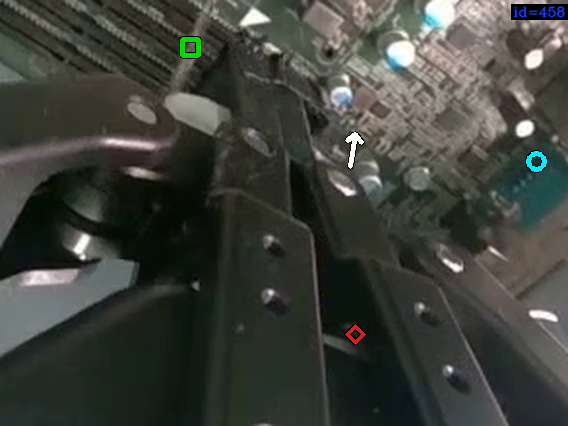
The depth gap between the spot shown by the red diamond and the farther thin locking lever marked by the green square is 11.2 centimeters.
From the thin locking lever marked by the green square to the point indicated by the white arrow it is 5.7 centimeters.
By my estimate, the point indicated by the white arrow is 23.3 centimeters from the camera.
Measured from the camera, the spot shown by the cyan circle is 23.9 centimeters away.
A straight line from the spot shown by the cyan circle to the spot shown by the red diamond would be 15.9 centimeters long.
